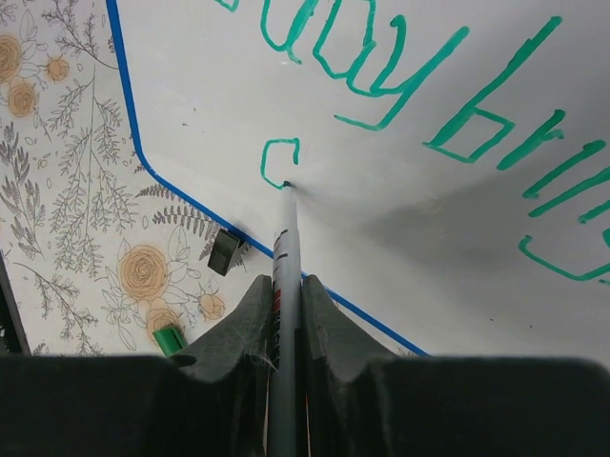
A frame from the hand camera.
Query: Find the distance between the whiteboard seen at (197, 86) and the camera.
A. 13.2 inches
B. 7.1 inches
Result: B
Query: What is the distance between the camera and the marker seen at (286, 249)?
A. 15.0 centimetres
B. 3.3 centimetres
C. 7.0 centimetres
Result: A
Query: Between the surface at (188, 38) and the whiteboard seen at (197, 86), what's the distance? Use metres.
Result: 0.021 metres
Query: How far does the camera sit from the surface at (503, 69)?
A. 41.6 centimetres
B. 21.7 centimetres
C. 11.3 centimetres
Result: C
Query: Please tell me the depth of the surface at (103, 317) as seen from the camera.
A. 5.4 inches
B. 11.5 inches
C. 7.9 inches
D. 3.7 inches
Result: B
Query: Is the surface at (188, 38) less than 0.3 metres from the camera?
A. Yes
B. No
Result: A
